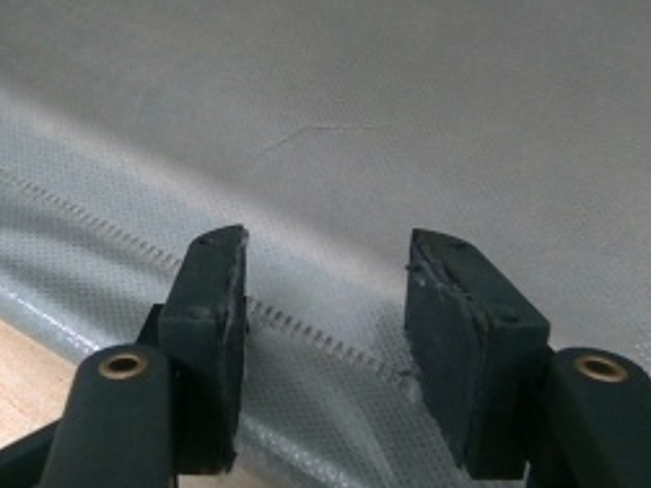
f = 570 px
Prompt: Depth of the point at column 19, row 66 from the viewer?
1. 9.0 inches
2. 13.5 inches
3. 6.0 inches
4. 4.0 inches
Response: 3. 6.0 inches

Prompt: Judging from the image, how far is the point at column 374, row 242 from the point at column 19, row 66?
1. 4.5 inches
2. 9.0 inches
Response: 1. 4.5 inches

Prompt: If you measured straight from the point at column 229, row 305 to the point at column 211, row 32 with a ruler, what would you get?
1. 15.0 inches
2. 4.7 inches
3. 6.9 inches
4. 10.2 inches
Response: 2. 4.7 inches

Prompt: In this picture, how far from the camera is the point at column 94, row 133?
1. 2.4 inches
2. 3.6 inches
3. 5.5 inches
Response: 3. 5.5 inches

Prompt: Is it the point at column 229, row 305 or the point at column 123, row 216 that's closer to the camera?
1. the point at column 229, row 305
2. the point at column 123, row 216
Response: 1. the point at column 229, row 305

